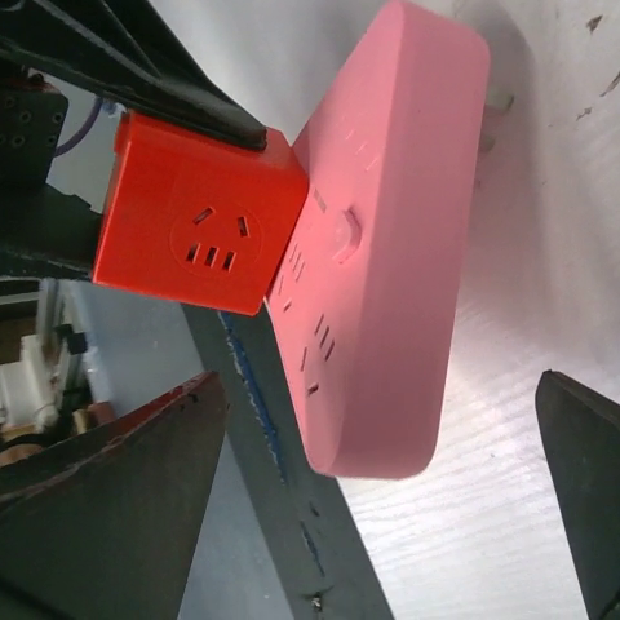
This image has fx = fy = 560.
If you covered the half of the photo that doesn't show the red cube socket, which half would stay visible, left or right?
Left.
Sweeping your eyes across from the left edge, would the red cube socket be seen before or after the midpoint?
Before.
